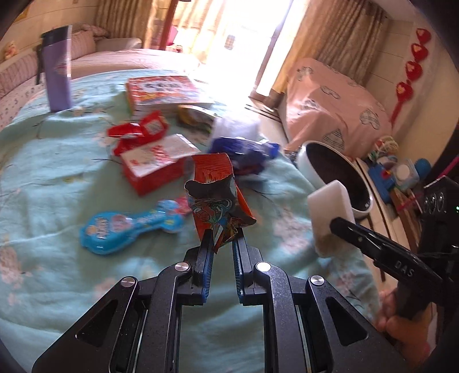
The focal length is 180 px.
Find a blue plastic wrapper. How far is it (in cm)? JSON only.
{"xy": [246, 151], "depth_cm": 19.0}
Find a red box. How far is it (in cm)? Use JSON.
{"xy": [155, 166], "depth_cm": 17.9}
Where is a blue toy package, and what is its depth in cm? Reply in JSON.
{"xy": [129, 226], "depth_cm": 14.2}
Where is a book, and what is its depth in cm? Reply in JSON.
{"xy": [163, 91], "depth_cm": 30.7}
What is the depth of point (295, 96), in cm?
136.9
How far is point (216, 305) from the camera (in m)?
0.129
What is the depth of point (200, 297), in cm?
6.5
